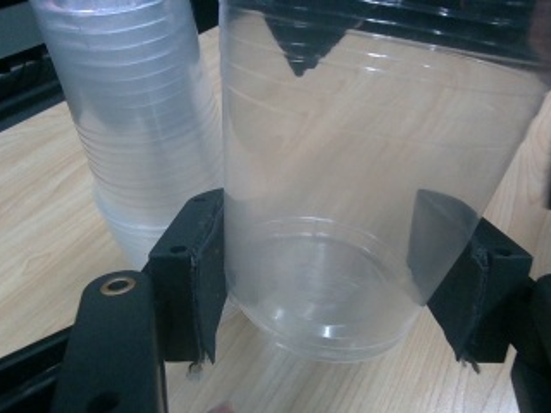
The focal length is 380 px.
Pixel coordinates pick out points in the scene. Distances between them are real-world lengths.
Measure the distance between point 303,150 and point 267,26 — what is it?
2.1 cm

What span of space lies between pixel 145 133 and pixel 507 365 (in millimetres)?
218

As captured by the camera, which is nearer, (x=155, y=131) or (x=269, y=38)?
(x=269, y=38)

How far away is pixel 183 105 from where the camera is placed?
0.14m

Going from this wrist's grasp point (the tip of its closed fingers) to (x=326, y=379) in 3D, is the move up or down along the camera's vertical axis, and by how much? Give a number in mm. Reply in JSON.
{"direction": "down", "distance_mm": 86}

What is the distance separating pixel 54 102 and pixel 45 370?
1.85m

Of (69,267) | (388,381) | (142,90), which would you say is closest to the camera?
(142,90)

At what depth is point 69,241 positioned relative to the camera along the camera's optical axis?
28.2 centimetres

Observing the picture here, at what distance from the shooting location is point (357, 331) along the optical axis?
85 mm

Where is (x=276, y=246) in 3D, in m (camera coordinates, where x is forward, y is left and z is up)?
(0.080, 0.000, -0.009)

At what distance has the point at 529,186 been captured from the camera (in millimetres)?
298

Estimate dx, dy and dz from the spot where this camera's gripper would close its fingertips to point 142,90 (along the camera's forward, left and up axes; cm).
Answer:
(1.9, 6.0, 4.8)

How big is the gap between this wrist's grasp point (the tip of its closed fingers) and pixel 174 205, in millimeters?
74

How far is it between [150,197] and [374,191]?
11.2cm

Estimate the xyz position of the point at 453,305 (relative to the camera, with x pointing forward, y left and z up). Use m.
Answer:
(0.085, -0.041, -0.023)

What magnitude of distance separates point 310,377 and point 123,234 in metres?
0.12

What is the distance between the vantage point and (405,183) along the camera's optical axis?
65 mm

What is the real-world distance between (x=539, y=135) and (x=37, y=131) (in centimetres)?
50.3

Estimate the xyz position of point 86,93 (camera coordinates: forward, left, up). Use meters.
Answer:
(0.132, 0.066, 0.039)

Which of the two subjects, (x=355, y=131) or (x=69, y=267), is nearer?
(x=355, y=131)

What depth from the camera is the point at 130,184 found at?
152mm

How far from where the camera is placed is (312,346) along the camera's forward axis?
8.7 centimetres

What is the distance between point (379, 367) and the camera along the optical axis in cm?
20.4

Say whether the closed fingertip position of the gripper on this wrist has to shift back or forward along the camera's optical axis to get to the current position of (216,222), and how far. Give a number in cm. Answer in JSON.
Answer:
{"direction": "back", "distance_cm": 2.3}

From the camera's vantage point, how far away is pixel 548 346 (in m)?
0.06

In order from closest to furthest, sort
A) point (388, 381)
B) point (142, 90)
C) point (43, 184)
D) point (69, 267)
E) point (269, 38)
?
point (269, 38), point (142, 90), point (388, 381), point (69, 267), point (43, 184)
